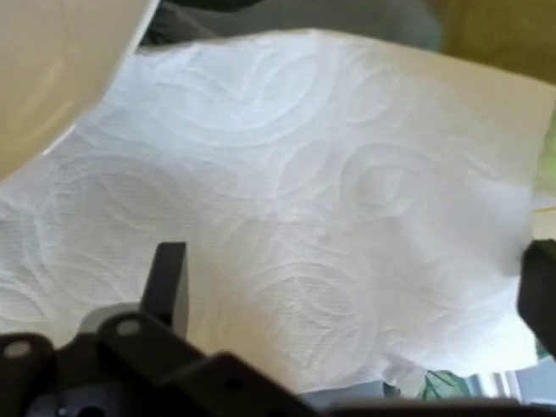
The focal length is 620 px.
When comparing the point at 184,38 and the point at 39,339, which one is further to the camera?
the point at 184,38

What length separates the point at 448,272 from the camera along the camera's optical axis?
0.180 meters

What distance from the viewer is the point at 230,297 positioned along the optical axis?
21.1cm

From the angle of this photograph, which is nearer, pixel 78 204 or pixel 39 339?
pixel 39 339

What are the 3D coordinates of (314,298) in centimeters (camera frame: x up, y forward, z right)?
(-3.0, 21.0, 1.2)

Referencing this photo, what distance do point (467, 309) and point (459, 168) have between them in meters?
0.050

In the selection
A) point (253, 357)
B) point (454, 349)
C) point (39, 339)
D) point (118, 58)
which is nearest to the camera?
point (39, 339)

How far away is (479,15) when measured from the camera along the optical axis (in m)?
0.147

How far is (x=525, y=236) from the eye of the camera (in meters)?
0.161

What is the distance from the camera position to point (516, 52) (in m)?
0.141

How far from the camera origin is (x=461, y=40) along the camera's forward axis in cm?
15.2

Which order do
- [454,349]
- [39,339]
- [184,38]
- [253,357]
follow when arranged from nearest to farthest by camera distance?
[39,339], [184,38], [454,349], [253,357]

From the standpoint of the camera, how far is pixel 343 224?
0.611ft

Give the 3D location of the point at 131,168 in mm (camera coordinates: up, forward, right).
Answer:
(12, 189, -45)

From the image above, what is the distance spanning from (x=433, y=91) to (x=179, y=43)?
0.066 metres

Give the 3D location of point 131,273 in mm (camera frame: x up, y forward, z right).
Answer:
(-22, 208, -50)

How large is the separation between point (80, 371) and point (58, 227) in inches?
3.75

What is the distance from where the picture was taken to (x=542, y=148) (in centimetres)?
15.1

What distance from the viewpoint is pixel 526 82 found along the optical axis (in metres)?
0.137

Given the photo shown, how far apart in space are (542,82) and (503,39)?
0.014 metres

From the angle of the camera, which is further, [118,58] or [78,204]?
[78,204]

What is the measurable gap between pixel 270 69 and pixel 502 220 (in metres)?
0.070

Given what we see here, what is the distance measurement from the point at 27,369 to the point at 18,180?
0.098 meters
